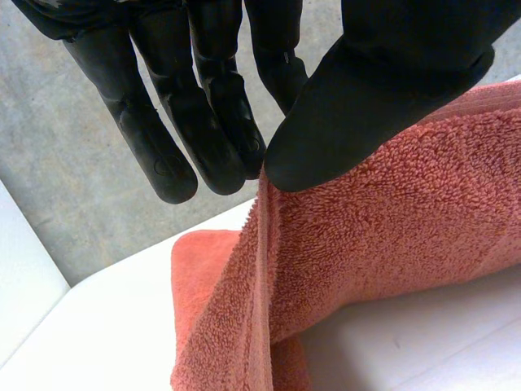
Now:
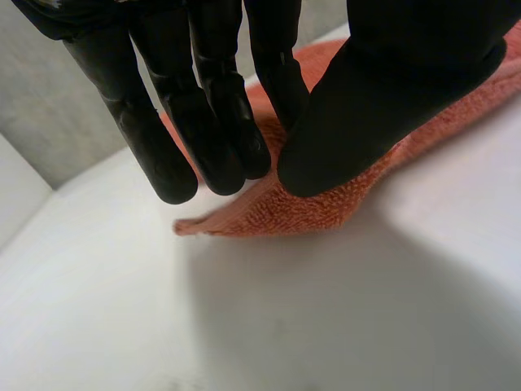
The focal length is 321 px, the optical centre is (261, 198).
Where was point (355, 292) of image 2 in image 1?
out of view
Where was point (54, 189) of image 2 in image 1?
[71, 286]
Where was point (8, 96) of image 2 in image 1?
[49, 201]
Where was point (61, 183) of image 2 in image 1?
[79, 281]
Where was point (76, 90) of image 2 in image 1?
[108, 198]
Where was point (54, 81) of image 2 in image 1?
[91, 191]
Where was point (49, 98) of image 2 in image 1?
[83, 204]
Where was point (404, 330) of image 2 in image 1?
out of view
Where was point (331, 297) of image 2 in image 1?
out of view
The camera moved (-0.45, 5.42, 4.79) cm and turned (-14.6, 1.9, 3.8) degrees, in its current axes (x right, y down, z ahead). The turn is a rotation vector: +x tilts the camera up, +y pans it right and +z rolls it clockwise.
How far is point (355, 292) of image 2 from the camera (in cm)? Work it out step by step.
Same point in image 1: out of view, so can't triangulate
Estimated depth ~ 11.0 cm
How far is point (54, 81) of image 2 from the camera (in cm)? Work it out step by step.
Same point in image 1: (91, 191)
Lens distortion: small
Corrected for the turn = (91, 191) rotated by (14.6, -1.9, -3.8) degrees = (68, 119)
Parallax in y = 119 - 81 = 38 px
Pixels from centre = 119 - 198 = -79 px
Depth = (focal length * move down - pixels from centre * move ahead) / parallax = (321 * 5.42 - (-79) * 4.79) / 38 = (1739.82 - (-378.41)) / 38 = 2118.23 / 38 = 55.7 cm
